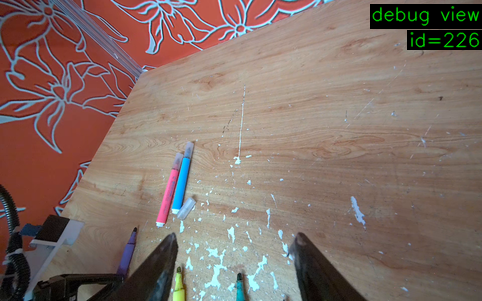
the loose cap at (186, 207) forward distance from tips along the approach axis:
15 cm.
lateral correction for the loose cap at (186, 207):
Left by 8 cm.
